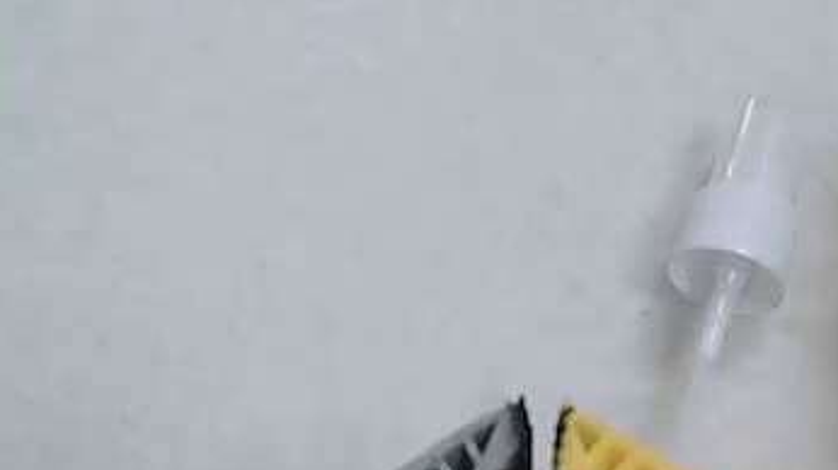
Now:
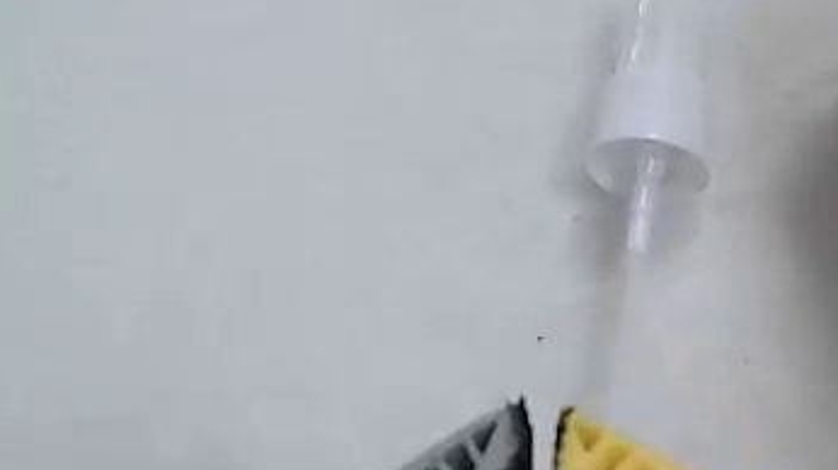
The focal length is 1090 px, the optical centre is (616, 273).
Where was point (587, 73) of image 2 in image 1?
[677, 180]
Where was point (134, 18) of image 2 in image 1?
[247, 47]
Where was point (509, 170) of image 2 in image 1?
[589, 257]
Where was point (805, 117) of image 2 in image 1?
out of view
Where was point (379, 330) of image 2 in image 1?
[437, 386]
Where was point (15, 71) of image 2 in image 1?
[122, 74]
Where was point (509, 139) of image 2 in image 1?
[593, 227]
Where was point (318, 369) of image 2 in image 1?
[371, 413]
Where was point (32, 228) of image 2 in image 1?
[111, 226]
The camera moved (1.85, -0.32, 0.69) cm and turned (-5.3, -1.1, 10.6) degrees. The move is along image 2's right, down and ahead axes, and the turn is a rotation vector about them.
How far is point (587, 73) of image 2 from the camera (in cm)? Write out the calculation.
In image 1: (677, 180)
Lens distortion: small
Corrected for the turn = (677, 180) rotated by (5.3, 1.1, -10.6) degrees = (671, 66)
Disparity in x = 671 - 587 = 84 px
Pixels from centre = 671 - 616 = 55 px
Depth = (focal length · move right - pixels from centre · move ahead) / disparity = (1090 · 1.85 - 55 · 0.69) / 84 = (2016.5 - 37.95) / 84 = 1978.55 / 84 = 23.6 cm
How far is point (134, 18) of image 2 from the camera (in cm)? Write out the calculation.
In image 1: (247, 47)
Lens distortion: small
Corrected for the turn = (247, 47) rotated by (5.3, 1.1, -10.6) degrees = (218, 14)
Disparity in x = 218 - 134 = 84 px
Pixels from centre = 218 - 616 = -398 px
Depth = (focal length · move right - pixels from centre · move ahead) / disparity = (1090 · 1.85 - (-398) · 0.69) / 84 = (2016.5 - (-274.62)) / 84 = 2291.12 / 84 = 27.3 cm
